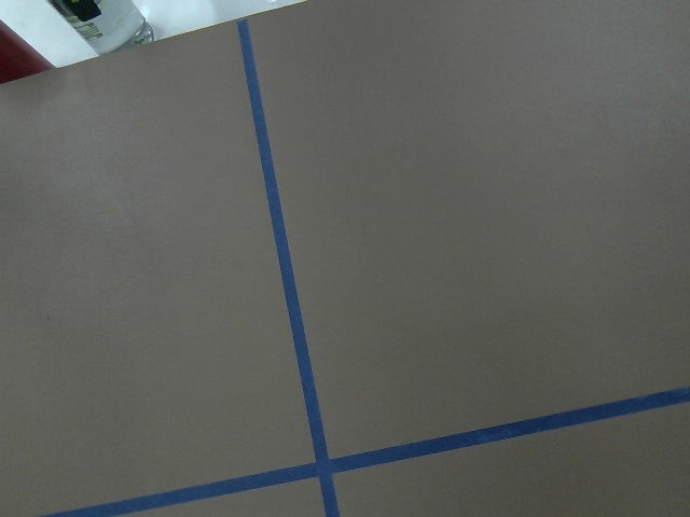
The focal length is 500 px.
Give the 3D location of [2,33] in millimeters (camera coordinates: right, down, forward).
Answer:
(-330, -220, 479)

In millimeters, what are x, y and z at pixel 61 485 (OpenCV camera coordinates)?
(-214, 169, 376)

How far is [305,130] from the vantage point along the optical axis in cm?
42.7

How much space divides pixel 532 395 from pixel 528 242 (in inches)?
4.45

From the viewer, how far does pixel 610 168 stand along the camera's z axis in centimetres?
38.9

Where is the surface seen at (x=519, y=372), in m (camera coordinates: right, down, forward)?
(0.125, 0.079, 0.360)

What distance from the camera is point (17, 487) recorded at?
380mm

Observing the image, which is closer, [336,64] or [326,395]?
[326,395]

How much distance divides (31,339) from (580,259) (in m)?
0.438

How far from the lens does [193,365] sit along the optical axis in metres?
0.388

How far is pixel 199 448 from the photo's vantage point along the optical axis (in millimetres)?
372

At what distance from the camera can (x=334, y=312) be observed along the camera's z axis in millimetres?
386

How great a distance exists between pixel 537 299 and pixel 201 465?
276mm

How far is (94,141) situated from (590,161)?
0.421 meters

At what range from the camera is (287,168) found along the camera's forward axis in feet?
1.380

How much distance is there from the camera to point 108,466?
1.234 feet

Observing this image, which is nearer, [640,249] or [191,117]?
[640,249]

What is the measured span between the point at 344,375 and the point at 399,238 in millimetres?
114

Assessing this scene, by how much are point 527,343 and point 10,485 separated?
40.5cm

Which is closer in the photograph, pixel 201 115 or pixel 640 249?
pixel 640 249

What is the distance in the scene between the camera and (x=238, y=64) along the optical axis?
451mm
